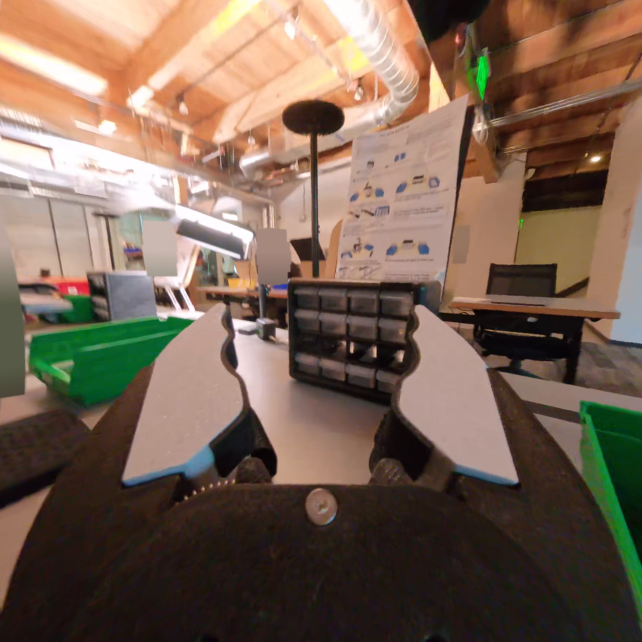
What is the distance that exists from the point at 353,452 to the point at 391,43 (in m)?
3.022

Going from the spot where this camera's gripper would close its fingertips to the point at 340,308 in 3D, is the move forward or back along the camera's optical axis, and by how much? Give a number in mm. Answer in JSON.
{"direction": "forward", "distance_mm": 353}

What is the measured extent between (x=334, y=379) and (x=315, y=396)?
52 mm

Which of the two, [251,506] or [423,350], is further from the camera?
[423,350]

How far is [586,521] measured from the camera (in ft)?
0.170

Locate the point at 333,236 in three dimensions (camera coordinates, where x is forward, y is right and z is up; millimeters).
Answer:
(751, 35, 236)

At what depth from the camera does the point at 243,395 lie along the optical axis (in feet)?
0.254

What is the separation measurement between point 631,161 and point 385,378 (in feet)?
17.585

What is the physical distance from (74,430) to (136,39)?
14.831 feet

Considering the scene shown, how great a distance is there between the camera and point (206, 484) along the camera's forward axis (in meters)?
0.065

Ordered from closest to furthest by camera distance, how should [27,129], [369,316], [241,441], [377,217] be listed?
[241,441]
[369,316]
[377,217]
[27,129]

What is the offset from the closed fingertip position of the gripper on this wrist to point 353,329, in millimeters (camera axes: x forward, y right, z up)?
(346, 60, -24)

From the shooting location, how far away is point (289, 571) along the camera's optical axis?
0.042m

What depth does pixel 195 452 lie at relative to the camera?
6.2 centimetres

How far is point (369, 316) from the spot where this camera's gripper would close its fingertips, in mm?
334

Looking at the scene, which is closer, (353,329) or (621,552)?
(621,552)

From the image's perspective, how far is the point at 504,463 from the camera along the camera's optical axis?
61 millimetres

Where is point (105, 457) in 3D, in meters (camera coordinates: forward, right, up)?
(0.061, -0.049, -0.031)

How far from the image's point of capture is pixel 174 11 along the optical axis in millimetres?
2624

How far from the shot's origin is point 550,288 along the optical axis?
206.6cm

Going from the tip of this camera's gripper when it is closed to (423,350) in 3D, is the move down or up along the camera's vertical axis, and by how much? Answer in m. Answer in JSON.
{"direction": "down", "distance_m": 0.019}

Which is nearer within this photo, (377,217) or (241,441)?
(241,441)

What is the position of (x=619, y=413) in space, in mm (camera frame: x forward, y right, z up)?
(261, 288, -90)

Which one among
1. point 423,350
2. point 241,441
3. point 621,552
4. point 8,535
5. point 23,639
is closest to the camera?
point 23,639

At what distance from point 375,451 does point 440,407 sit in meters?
0.316

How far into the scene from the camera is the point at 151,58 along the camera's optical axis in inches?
118.04

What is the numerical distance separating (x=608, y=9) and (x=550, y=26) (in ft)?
1.447
